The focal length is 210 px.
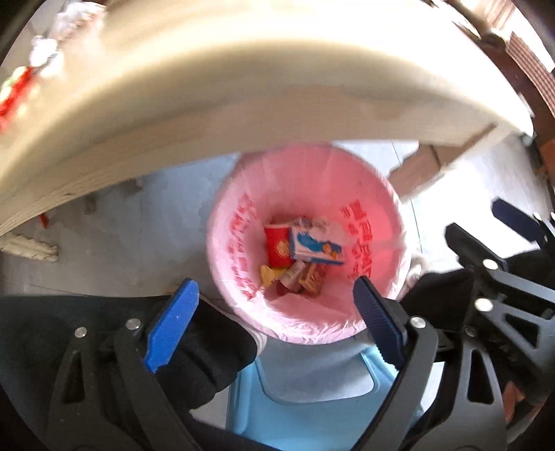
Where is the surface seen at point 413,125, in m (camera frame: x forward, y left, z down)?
(0.137, -0.113, -0.081)

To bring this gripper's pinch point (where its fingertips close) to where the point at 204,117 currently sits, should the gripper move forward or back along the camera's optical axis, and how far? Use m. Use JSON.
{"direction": "back", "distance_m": 0.027}

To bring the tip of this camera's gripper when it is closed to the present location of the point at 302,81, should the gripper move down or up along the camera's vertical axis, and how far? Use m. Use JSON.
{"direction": "up", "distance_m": 0.106}

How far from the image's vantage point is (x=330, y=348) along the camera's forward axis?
1.549 feet

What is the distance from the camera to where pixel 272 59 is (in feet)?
0.254

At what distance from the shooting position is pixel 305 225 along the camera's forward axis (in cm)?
43.8

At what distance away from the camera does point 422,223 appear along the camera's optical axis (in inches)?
21.97

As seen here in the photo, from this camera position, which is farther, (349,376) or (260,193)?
(349,376)

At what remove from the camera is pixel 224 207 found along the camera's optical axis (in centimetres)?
25.4

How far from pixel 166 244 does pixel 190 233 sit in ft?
0.245

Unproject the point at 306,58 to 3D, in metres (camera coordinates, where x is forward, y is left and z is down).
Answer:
(0.079, -0.014, -0.079)

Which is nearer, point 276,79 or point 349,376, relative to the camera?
point 276,79

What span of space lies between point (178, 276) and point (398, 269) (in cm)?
49.2

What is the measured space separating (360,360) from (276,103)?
0.614 m

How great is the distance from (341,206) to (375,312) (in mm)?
320

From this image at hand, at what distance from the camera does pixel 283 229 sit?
0.423 metres

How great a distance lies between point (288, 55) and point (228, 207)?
8.00 inches

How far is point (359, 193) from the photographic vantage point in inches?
12.62

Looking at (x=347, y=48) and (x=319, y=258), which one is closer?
(x=347, y=48)

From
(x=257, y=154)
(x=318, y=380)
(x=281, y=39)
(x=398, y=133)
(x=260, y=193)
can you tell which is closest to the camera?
(x=281, y=39)

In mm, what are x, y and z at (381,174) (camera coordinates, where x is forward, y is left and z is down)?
(271, -146, -68)

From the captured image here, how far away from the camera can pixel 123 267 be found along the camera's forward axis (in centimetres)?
49.2

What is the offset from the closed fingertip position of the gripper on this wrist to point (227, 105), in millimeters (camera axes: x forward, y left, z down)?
(-33, 26, -96)

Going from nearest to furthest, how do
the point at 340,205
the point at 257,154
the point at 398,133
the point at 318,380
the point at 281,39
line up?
the point at 281,39
the point at 398,133
the point at 257,154
the point at 340,205
the point at 318,380

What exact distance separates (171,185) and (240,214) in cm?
36.5

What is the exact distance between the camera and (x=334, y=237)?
412 millimetres

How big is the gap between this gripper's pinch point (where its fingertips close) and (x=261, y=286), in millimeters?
226
